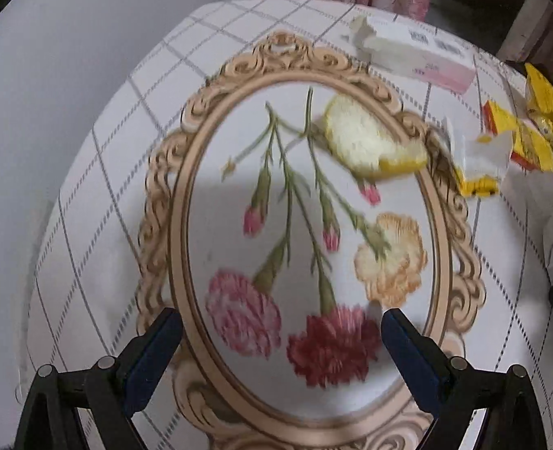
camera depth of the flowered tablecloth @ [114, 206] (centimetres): 14.2
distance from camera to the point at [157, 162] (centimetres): 14.9
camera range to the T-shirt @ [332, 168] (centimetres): no T-shirt in view
